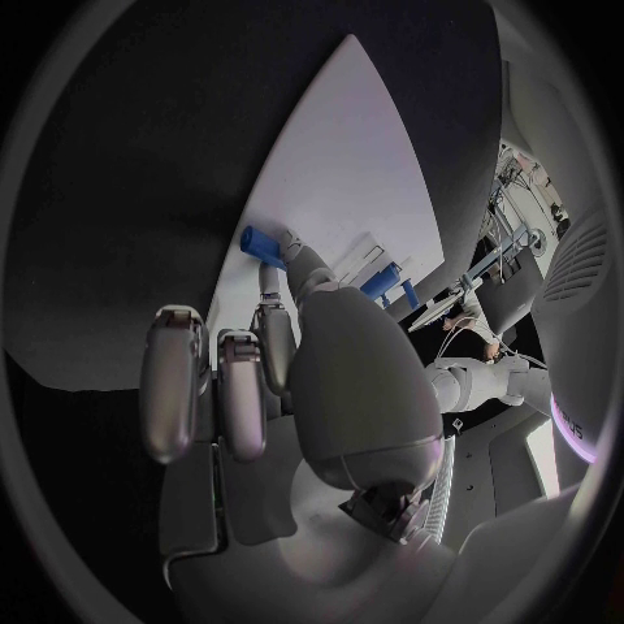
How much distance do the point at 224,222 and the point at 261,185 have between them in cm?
3.3

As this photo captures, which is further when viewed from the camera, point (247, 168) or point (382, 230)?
point (382, 230)

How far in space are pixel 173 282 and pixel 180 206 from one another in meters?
0.060

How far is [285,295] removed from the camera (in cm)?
18.8

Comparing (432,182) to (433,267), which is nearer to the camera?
(432,182)

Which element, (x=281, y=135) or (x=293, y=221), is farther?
(x=293, y=221)

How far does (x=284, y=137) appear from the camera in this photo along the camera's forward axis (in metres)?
0.070

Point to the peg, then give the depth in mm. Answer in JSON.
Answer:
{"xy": [259, 241], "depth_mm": 106}

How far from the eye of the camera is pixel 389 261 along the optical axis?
0.175 m

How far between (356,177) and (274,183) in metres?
0.056

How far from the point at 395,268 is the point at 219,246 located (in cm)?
18.5

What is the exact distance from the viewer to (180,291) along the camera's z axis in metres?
0.125

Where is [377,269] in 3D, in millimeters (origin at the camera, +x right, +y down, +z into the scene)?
(80, -37, 185)

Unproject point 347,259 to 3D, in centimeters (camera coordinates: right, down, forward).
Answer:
(4.3, -4.3, 17.6)

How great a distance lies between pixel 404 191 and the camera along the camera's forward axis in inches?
4.97

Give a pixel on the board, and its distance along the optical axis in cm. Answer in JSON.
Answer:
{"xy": [351, 157], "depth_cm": 9.1}

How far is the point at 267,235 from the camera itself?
11.4 cm

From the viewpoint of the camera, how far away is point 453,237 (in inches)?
9.43

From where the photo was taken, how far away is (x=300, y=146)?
7.7 cm
